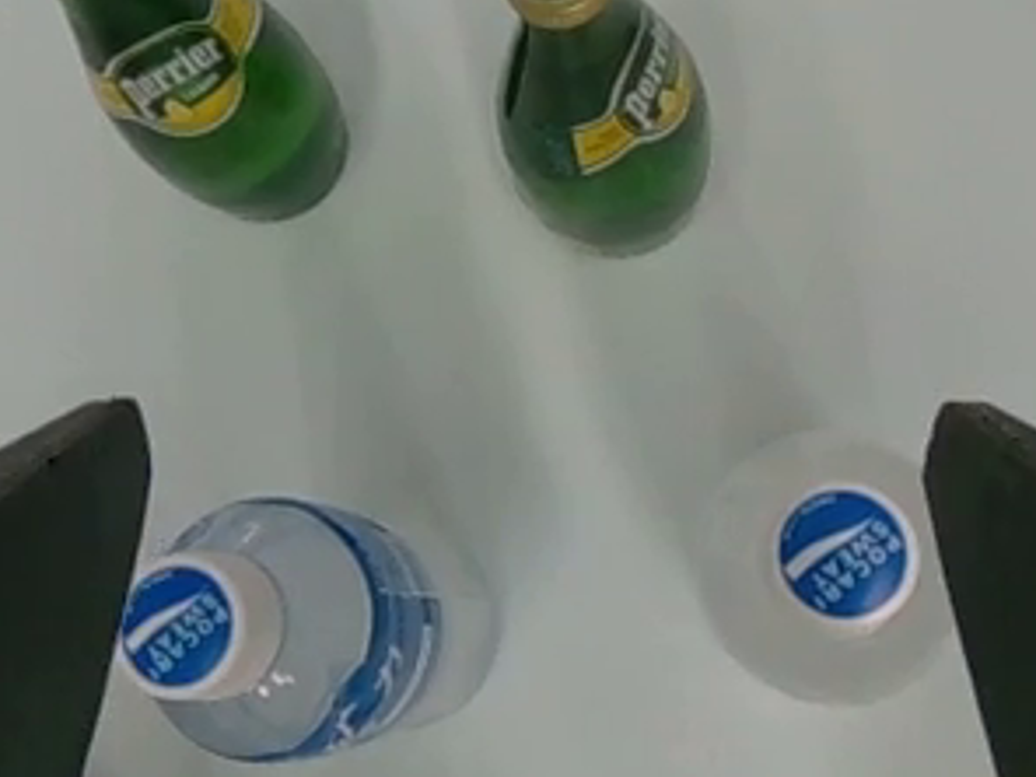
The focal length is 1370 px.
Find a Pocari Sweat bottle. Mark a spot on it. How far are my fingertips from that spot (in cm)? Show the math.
Where the fingertips would meet: at (533, 428), depth: about 14.9 cm
Pocari Sweat bottle: at (292, 631), depth: about 29.3 cm
Forward = object depth - fingertip depth = 29.3 - 14.9 = 14.4 cm
Right of the fingertips: about -5.3 cm
Down from the fingertips: about 6.0 cm
Straight-line distance = sqrt(forward^2 + right^2 + down^2) = sqrt(14.4^2 + (-5.3)^2 + 6.0^2) = 16.5 cm
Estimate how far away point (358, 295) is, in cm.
50.9
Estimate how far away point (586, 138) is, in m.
0.391
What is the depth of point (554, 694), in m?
0.464
